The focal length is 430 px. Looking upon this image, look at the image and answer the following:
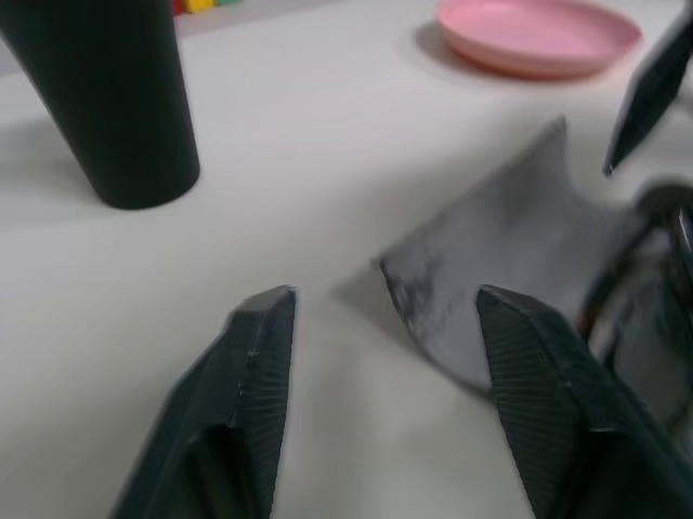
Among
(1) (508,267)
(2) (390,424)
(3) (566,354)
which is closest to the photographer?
(3) (566,354)

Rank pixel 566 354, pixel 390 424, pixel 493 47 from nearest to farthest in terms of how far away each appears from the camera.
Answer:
1. pixel 566 354
2. pixel 390 424
3. pixel 493 47

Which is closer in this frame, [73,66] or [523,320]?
[523,320]

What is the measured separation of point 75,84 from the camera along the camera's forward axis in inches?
7.08

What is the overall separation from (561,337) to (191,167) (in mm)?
217

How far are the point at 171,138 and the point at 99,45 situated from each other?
0.053 m

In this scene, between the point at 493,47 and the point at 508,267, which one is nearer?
the point at 508,267

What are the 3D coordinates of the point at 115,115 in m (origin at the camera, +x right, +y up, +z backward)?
(-0.105, 0.066, -0.191)

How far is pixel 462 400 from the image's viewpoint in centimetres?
15.1

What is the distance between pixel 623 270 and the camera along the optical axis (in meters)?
0.199

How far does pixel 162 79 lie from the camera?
0.191 meters

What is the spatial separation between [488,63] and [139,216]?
31.1 cm

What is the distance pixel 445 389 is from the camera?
155mm

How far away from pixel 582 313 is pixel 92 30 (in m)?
0.229

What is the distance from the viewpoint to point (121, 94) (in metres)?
0.185

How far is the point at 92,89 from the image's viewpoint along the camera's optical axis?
0.595ft

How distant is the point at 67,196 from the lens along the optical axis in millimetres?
234

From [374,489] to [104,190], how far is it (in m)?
0.202

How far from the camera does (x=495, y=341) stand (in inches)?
3.72

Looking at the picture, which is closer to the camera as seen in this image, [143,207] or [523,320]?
[523,320]

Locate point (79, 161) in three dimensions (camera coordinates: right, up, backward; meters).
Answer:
(-0.141, 0.052, -0.223)

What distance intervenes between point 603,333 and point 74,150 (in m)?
0.264

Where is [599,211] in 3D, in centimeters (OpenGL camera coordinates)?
(13.7, 2.7, -23.1)
